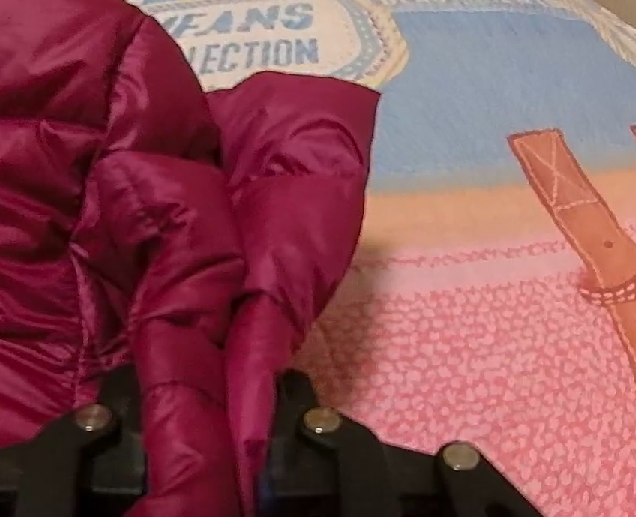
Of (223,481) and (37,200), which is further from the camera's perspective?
(37,200)

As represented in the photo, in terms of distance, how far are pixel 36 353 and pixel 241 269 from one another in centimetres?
5.4

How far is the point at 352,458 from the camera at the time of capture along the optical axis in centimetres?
7.1

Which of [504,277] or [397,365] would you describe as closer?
[397,365]

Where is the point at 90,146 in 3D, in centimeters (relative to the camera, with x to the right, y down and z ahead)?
(-5.6, -2.8, 10.0)

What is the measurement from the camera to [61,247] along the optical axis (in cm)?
9.9

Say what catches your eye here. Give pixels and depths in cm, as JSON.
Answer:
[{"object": "sleeve", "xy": [292, 169], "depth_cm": 12.1}]

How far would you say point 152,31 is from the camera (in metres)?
0.114

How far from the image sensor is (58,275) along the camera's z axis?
98mm

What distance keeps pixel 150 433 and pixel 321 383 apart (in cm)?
10.8

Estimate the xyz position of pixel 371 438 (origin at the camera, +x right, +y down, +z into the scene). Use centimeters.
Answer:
(1.1, 3.1, 7.6)

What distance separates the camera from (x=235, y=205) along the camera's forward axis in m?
0.112

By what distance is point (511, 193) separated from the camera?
246 millimetres

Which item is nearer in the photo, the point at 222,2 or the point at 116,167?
the point at 116,167

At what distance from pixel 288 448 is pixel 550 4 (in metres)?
0.629

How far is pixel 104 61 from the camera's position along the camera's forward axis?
0.101m

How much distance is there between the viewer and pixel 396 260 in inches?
8.45

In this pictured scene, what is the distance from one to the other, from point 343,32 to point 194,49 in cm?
14.1
